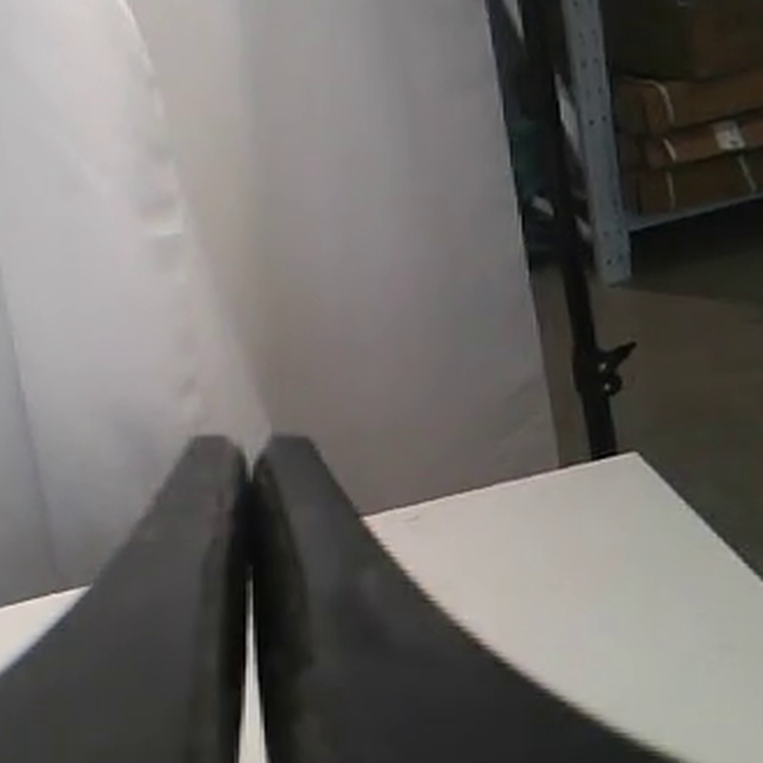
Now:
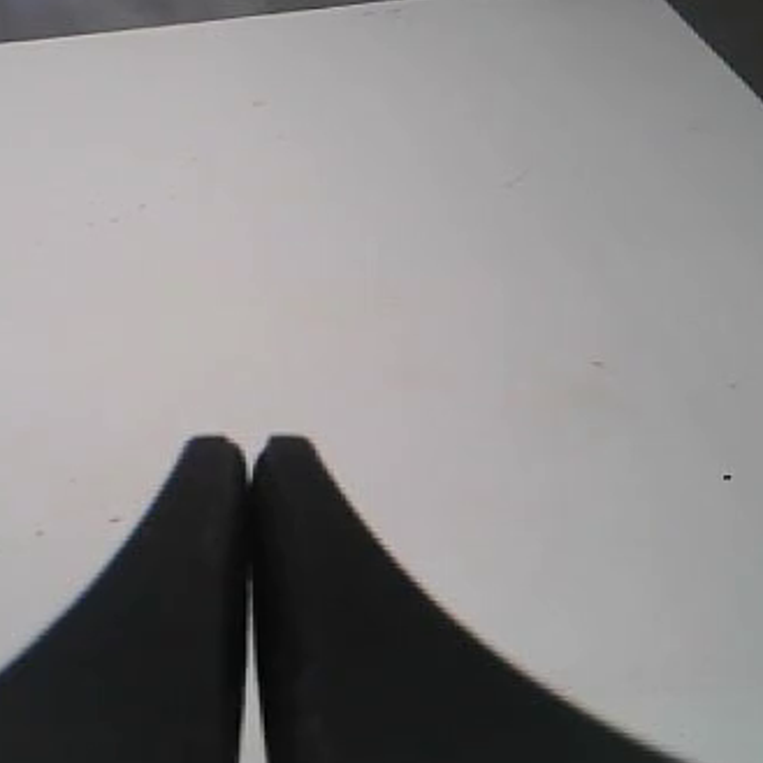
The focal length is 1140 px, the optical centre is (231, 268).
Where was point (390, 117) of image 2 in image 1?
hidden
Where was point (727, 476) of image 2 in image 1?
out of view
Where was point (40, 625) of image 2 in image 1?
out of view
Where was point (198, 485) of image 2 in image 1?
on the gripper
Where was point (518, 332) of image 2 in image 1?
out of view
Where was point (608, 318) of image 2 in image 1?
out of view
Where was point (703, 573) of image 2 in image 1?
out of view
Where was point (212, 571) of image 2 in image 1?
on the gripper
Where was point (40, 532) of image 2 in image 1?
out of view
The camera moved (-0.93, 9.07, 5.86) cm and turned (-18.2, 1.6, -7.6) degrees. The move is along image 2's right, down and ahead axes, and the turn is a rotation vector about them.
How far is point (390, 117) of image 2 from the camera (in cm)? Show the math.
Same point in image 1: hidden, so can't triangulate
Depth ≈ 57.0 cm
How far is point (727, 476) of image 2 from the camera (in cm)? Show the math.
Same point in image 1: out of view, so can't triangulate
Depth ≈ 35.9 cm
